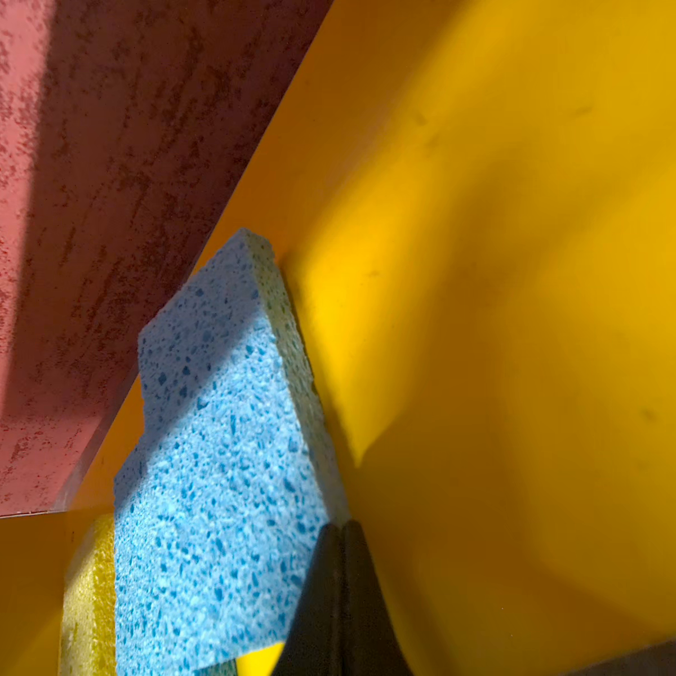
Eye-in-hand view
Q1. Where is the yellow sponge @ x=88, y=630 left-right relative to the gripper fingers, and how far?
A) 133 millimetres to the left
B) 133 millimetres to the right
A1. A) 133 millimetres to the left

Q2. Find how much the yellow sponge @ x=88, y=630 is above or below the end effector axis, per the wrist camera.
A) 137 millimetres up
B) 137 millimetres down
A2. B) 137 millimetres down

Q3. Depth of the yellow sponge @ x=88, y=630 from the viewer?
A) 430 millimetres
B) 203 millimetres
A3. B) 203 millimetres

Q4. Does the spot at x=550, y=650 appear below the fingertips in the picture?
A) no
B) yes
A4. B) yes

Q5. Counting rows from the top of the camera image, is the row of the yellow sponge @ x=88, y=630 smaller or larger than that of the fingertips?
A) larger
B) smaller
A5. A) larger

